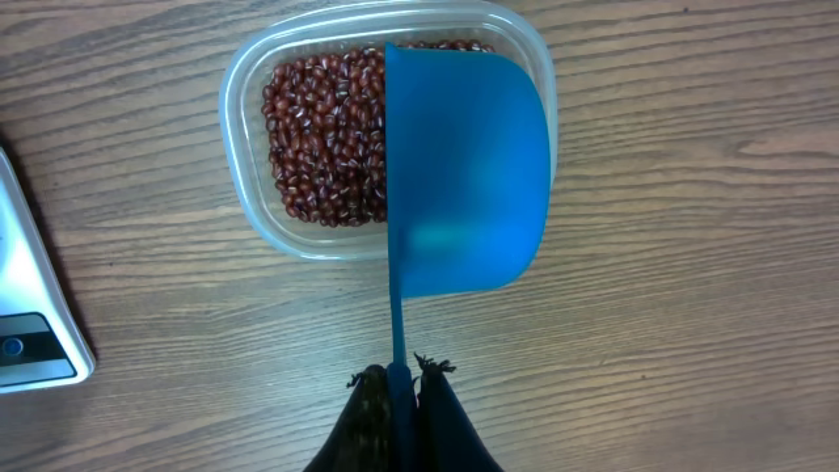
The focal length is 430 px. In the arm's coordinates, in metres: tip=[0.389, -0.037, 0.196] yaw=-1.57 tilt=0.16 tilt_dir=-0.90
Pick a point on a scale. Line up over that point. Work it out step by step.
Scale: at (28, 314)
Going straight down, the gripper lands at: (383, 208)
Gap right in the picture ≈ -0.224 m
Gap up in the picture ≈ -0.073 m
Picture right, in the arm's axes = (cos(yaw), sin(yaw)) = (cos(-1.57), sin(-1.57)) = (0.001, -1.000)
Picture up, in the arm's axes = (-sin(yaw), cos(yaw)) = (1.000, 0.001)
Move = gap right × picture right + gap up × picture up = -0.224 × (0.001, -1.000) + (-0.073) × (1.000, 0.001) = (-0.073, 0.224) m
Goal = tip + move = (0.389, -0.037) + (-0.073, 0.224) = (0.316, 0.187) m
Length of the move = √((-0.073)² + 0.224²) = 0.236 m
Lined up before moving (within 0.02 m)? 0.236 ≥ 0.02, so no
